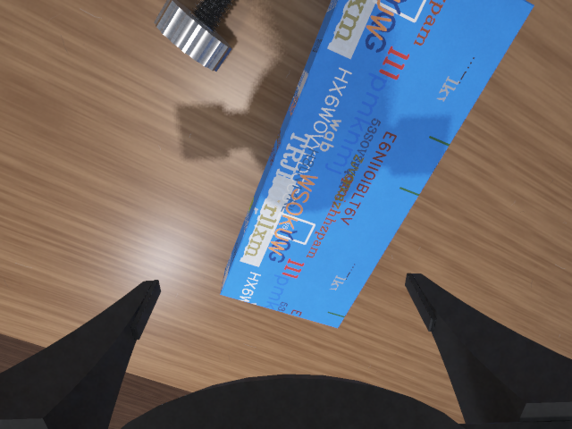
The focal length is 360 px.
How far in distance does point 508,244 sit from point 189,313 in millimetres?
263

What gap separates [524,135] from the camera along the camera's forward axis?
0.788 feet

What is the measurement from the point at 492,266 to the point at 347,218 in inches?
5.80

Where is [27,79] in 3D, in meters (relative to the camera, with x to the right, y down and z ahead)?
(-0.155, -0.081, 0.213)

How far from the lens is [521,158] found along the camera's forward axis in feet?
0.812

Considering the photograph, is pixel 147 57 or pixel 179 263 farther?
pixel 179 263

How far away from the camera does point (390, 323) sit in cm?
31.1

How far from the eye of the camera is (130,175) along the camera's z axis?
24.2cm

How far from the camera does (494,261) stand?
28.6 cm

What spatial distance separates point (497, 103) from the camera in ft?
0.755

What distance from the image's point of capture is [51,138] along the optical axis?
0.229 metres

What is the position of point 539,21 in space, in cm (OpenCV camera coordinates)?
(14.9, -11.4, 21.0)

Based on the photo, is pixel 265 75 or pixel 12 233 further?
pixel 12 233

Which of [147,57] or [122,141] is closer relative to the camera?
[147,57]

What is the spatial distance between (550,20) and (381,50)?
114 millimetres

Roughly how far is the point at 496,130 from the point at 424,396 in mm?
265

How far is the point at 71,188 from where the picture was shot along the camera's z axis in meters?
0.244
